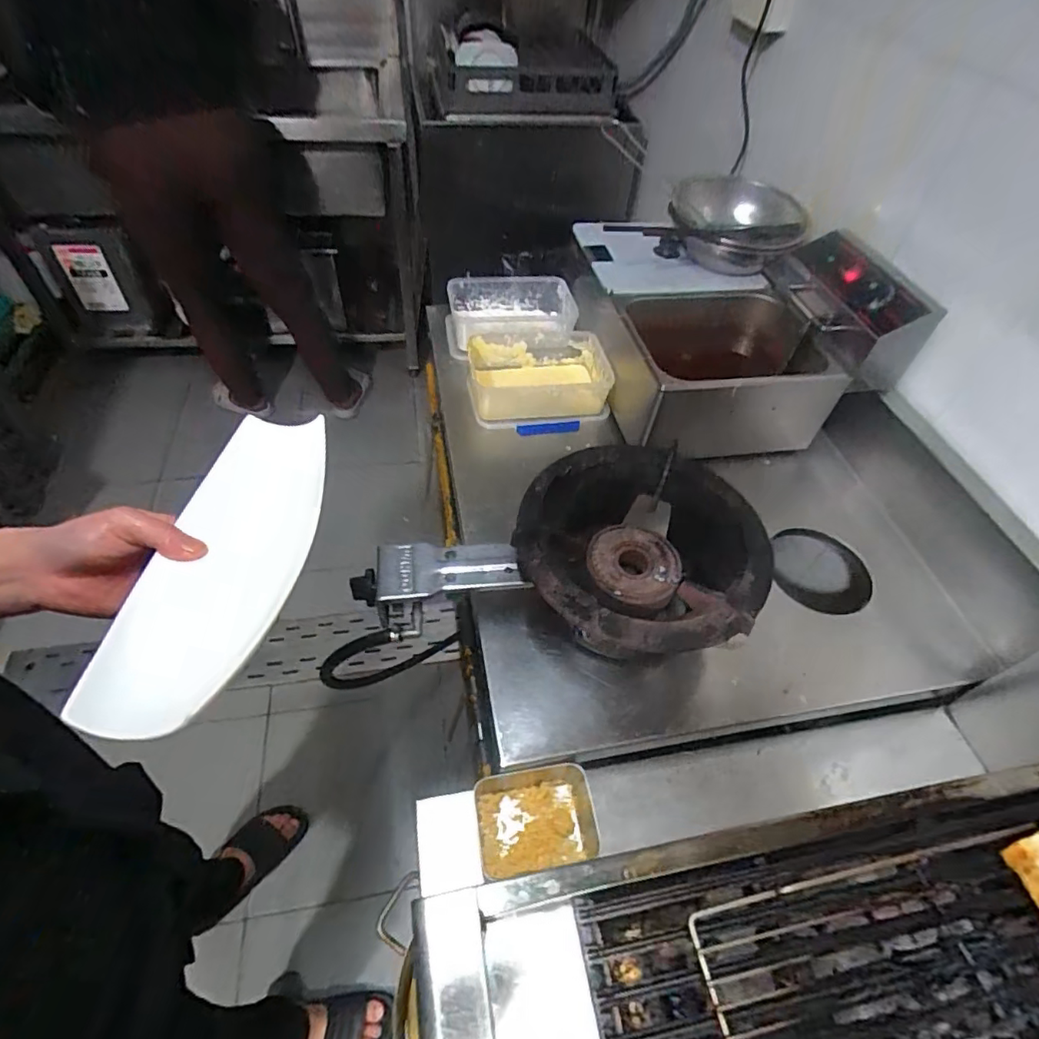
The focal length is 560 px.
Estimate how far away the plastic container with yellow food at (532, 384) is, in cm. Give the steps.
Endpoints: (467, 384), (614, 376)
True span: about 27.9 cm
Span in the image = sqrt((614 - 467)^2 + (384 - 376)^2) = 147 px
Depth = focal length * true span / span in the image = 560 * 27.9 / 147 = 106.3 cm
